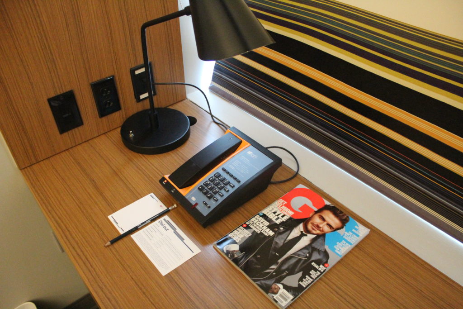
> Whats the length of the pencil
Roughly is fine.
17 cm end to end.
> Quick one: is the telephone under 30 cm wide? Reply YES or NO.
YES
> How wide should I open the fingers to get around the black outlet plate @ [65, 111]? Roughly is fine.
Just about 6 cm.
